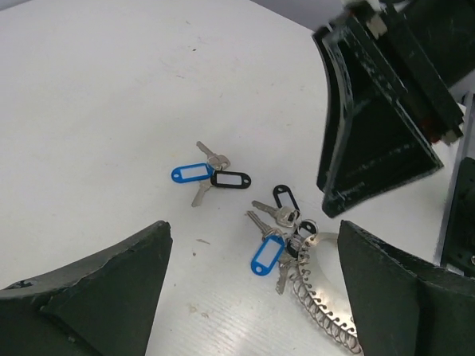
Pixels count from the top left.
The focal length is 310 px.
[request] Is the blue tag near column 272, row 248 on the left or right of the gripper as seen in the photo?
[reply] right
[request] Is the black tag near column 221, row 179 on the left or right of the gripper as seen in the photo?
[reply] left
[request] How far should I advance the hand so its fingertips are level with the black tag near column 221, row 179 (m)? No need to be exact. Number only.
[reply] 0.16
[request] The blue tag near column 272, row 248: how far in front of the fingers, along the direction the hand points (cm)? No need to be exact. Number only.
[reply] 8
